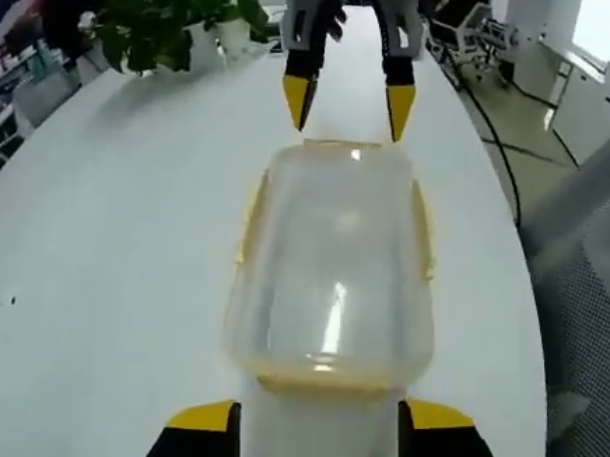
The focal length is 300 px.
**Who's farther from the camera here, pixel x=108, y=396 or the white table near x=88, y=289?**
white table near x=88, y=289

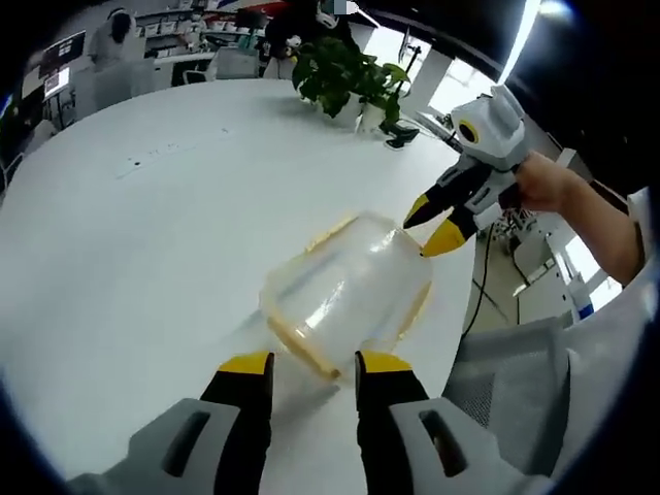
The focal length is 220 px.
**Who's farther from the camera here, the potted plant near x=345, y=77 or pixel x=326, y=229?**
potted plant near x=345, y=77

